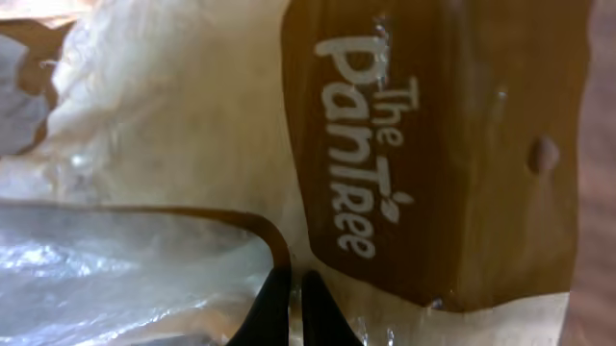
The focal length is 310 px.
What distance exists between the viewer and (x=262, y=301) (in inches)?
2.83

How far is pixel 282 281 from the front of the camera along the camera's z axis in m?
0.08

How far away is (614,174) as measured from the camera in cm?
8.2

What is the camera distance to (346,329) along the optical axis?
0.06m
